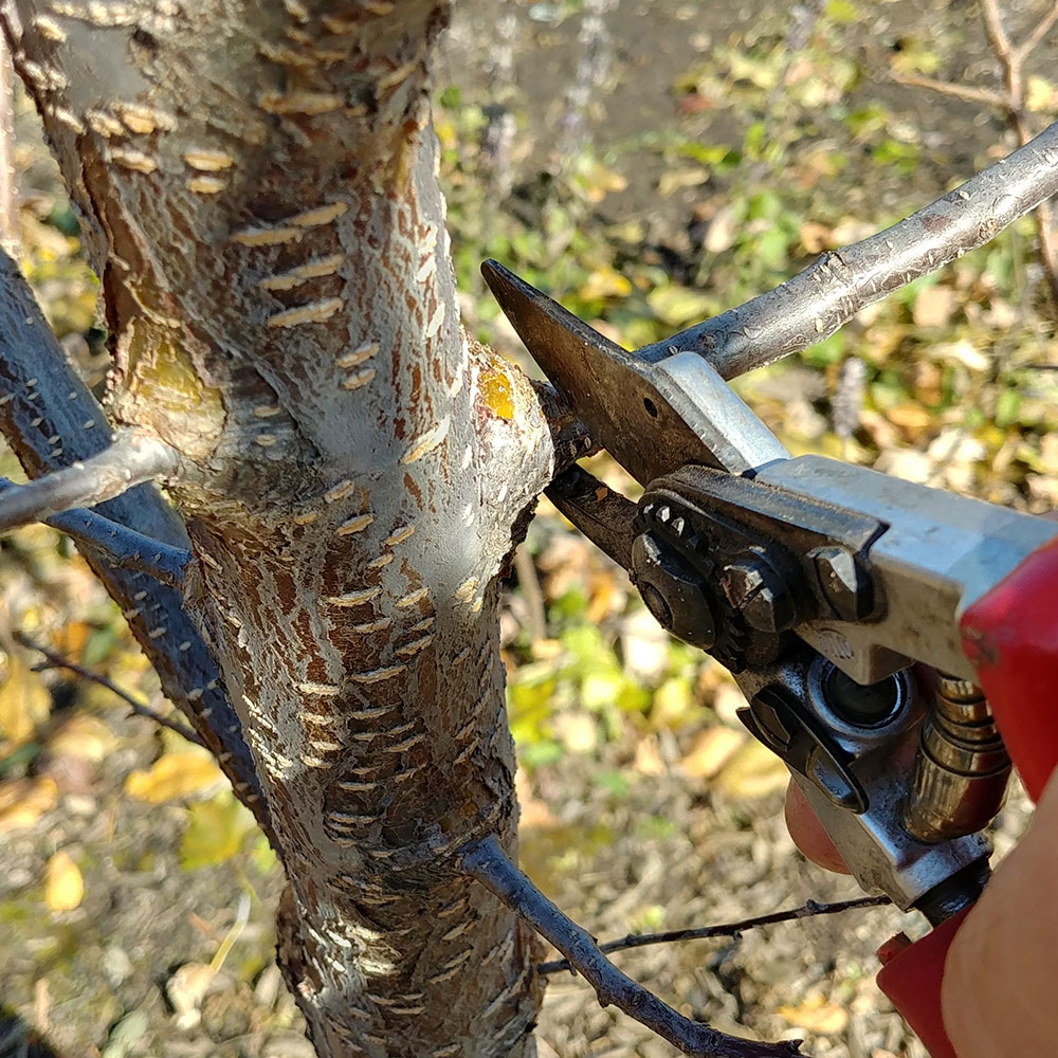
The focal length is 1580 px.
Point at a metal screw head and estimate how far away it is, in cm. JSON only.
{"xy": [759, 595], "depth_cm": 23.6}
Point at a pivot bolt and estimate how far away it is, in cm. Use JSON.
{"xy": [673, 593], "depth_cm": 24.9}
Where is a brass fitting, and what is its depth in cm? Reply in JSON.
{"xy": [956, 766], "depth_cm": 23.8}
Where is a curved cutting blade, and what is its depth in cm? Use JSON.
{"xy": [636, 391], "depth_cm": 25.8}
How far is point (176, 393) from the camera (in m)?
0.197
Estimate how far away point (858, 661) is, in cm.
23.7
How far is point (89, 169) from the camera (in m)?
0.184
